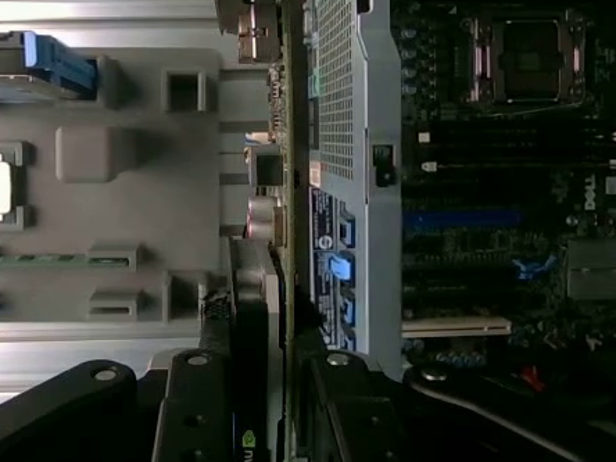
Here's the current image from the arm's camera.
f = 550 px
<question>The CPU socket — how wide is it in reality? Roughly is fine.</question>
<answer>86 millimetres</answer>
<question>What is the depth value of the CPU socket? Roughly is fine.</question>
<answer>403 millimetres</answer>
